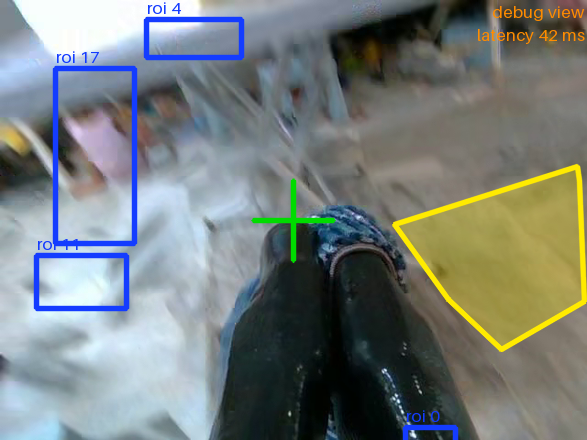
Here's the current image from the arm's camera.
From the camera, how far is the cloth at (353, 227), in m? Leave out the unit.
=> 0.087
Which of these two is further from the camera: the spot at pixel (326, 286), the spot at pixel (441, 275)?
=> spot at pixel (441, 275)
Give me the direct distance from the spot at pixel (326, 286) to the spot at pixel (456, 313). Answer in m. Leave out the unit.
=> 0.914
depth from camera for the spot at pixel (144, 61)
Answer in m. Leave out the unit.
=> 0.424
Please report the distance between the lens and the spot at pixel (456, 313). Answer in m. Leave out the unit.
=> 0.881
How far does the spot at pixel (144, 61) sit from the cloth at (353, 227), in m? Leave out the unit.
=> 0.427
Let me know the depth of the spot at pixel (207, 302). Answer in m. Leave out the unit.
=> 1.079
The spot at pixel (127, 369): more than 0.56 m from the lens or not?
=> Yes.
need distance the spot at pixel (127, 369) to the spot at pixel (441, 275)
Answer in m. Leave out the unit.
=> 0.853
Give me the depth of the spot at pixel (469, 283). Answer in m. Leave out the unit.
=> 0.929
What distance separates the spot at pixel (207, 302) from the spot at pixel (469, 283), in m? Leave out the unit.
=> 0.709
